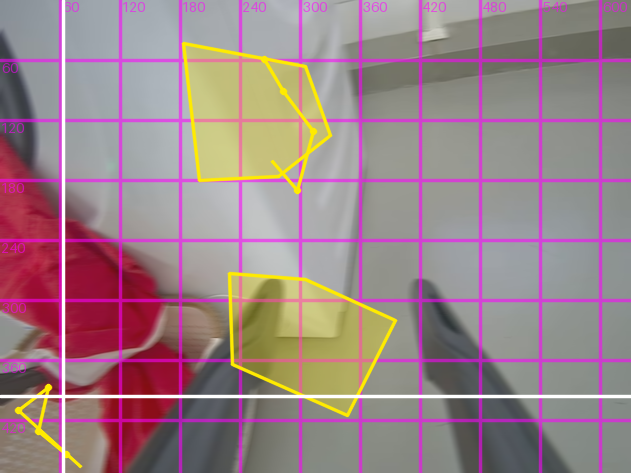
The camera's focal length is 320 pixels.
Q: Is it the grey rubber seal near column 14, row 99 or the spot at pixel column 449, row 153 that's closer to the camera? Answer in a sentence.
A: Looking at the grey rubber seal near column 14, row 99 and the spot at pixel column 449, row 153, the camera sits closer to the grey rubber seal near column 14, row 99.
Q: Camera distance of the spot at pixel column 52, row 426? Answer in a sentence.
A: In this image, the depth of the spot at pixel column 52, row 426 is roughly 39 centimeters.
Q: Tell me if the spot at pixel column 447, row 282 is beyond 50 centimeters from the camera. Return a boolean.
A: False
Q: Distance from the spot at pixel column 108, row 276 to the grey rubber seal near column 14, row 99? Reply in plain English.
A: Straight-line distance, the grey rubber seal near column 14, row 99 to the spot at pixel column 108, row 276: 16 centimeters.
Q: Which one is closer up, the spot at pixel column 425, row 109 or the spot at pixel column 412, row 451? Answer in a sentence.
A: Depth-wise, of the spot at pixel column 425, row 109 and the spot at pixel column 412, row 451, the nearer is the spot at pixel column 412, row 451.
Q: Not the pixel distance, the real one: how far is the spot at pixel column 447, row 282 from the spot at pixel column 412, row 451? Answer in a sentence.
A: The estimated distance from the spot at pixel column 412, row 451 to the spot at pixel column 447, row 282 is 20 centimeters.
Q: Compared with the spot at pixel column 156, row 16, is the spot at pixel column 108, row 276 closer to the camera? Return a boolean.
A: False
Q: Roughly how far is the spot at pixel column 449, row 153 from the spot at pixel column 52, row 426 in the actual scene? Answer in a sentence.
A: The real-world distance between the spot at pixel column 449, row 153 and the spot at pixel column 52, row 426 is approximately 72 centimeters.
